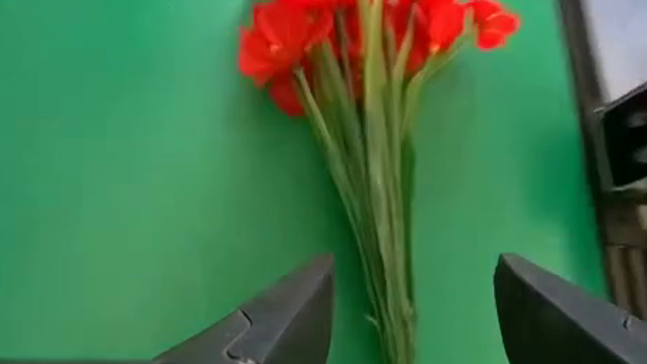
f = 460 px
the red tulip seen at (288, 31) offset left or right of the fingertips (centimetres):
left by 3.6
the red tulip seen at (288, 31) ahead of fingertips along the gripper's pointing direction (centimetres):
7.9
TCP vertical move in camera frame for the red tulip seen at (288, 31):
up
